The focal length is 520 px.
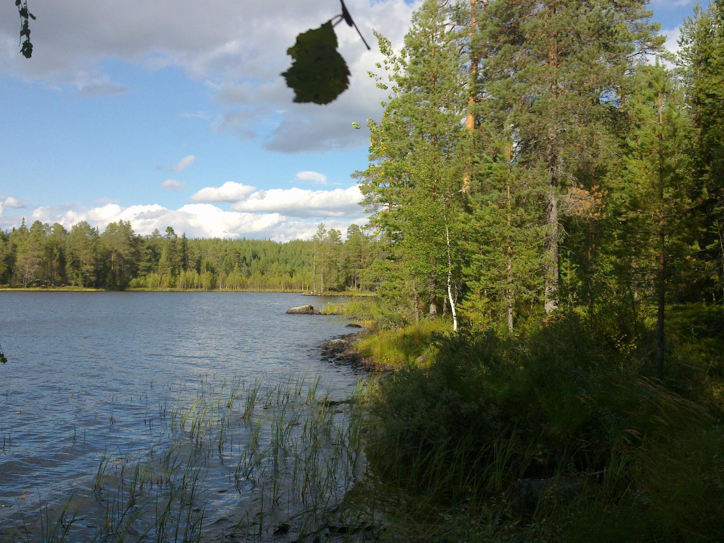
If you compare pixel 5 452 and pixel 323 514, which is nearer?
pixel 323 514

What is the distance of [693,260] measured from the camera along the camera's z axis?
999 centimetres

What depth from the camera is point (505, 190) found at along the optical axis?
56.7ft

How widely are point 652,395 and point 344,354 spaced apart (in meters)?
17.2

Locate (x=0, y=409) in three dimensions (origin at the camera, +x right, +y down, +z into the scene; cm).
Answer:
(-914, 349, 1312)

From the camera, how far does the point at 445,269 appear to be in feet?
61.1

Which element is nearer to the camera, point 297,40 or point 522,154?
point 297,40

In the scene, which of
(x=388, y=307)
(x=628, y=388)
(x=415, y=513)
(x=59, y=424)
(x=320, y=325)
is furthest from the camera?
(x=320, y=325)

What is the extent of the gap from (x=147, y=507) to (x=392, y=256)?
18.1 m

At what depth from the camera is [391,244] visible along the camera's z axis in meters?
24.5

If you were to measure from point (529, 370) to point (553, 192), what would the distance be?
1049 cm

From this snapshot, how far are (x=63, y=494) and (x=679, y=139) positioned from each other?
12217 millimetres

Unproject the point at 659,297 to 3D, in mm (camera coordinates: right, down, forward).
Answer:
(5390, 462, 9347)

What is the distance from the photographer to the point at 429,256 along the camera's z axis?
63.6ft

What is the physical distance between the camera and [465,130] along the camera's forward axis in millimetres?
22841

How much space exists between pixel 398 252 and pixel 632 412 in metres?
15.7

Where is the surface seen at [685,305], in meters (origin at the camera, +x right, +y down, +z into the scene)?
(11.47, 1.20, 18.32)

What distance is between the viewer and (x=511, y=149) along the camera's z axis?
58.6 ft

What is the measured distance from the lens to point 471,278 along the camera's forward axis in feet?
63.1

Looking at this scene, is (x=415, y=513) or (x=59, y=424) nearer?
(x=415, y=513)

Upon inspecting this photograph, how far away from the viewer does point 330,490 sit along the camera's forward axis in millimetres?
7369

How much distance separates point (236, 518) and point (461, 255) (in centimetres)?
1426

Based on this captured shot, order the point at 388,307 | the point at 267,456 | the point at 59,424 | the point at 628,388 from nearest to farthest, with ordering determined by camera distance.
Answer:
the point at 628,388 < the point at 267,456 < the point at 59,424 < the point at 388,307
